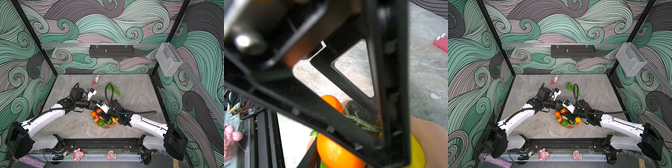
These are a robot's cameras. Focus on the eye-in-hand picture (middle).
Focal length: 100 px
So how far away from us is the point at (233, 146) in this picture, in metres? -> 0.246 m
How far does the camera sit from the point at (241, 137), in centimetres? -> 25.2 cm
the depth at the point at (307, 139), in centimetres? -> 24.9 cm
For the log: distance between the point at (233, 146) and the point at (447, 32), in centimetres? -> 72.9 cm
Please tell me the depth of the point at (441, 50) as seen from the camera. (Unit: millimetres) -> 316 mm
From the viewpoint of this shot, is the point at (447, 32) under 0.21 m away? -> no
